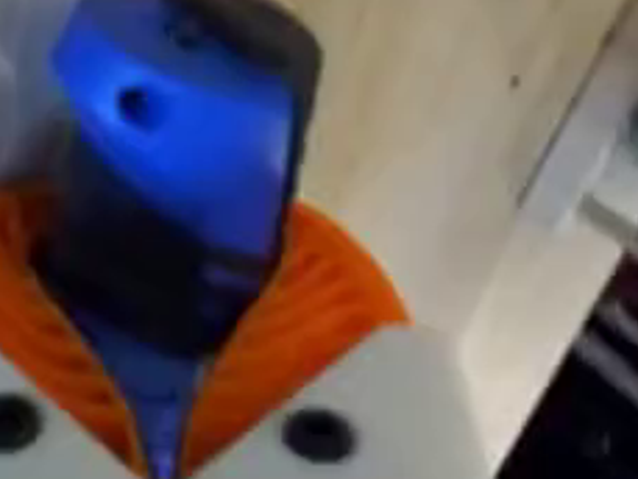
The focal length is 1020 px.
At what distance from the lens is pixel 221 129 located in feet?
0.54

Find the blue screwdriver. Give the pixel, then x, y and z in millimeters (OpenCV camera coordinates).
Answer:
(176, 162), at (-23, -13, 165)

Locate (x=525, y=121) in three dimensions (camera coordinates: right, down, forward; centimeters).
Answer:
(6.7, -4.0, 35.3)

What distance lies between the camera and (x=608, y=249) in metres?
0.54

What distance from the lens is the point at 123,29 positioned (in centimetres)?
16.5

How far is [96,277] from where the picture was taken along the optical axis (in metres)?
0.17

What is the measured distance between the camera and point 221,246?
17.0 cm

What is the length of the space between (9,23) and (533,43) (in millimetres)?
196

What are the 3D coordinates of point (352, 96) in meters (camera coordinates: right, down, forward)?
(0.008, -0.036, 0.260)

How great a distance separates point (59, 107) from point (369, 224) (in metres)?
0.15

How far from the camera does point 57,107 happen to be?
0.18 m

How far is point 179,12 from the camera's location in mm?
170

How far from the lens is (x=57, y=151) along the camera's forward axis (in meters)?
0.20

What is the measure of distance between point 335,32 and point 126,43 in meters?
0.08
